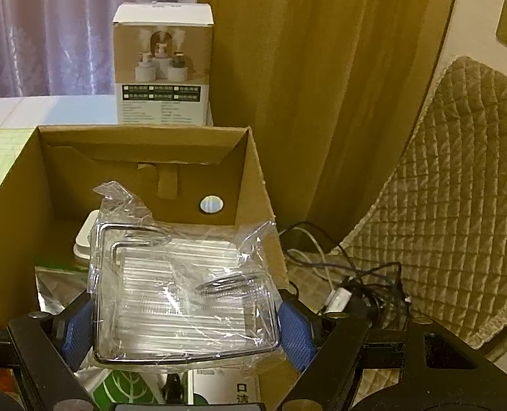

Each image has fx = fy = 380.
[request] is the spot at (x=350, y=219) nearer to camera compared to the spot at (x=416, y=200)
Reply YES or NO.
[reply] NO
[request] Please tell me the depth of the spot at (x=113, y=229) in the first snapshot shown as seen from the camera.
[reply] about 14.1 centimetres
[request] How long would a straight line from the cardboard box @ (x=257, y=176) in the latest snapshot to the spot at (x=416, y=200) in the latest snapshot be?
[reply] about 50.3 centimetres
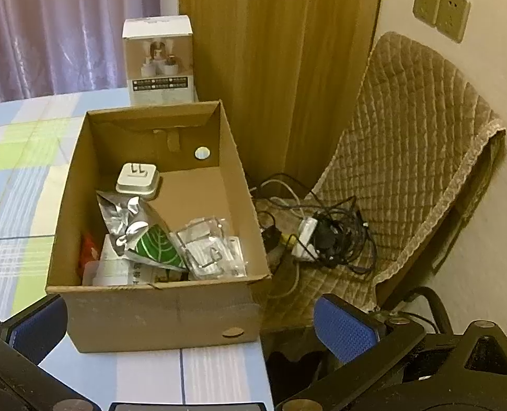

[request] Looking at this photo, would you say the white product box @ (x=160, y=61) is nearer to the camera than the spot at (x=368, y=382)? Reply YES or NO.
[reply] NO
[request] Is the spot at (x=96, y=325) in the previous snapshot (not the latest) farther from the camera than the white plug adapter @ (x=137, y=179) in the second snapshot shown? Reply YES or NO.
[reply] NO
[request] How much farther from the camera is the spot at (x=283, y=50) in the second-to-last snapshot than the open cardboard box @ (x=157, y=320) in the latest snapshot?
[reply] 29.7 centimetres
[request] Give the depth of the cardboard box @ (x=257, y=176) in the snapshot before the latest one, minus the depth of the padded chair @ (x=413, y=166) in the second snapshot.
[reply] -43.2 centimetres
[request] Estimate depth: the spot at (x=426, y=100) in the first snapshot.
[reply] about 79.5 centimetres
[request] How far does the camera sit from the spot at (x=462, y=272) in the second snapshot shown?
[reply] about 73.6 centimetres
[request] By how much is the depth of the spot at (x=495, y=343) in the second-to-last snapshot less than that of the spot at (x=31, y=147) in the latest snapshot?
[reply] 13.5 centimetres
